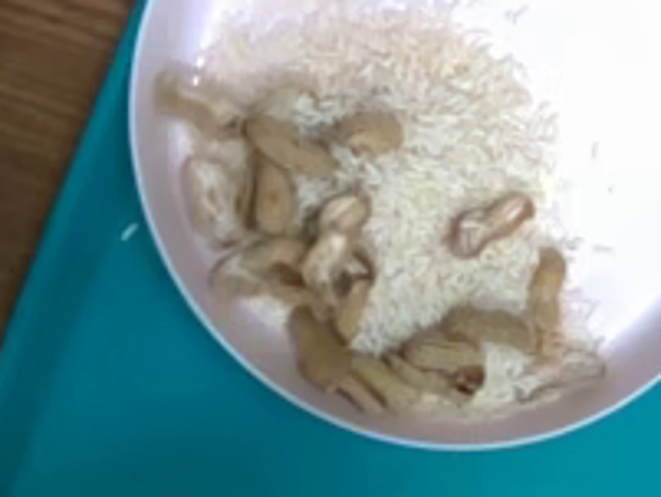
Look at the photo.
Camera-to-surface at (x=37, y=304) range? approximately 0.326 m
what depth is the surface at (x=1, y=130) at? approximately 0.330 m
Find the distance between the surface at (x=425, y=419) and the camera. approximately 0.315 m
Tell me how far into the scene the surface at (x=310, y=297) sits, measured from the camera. approximately 0.314 m
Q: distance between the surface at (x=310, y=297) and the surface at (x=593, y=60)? approximately 0.111 m
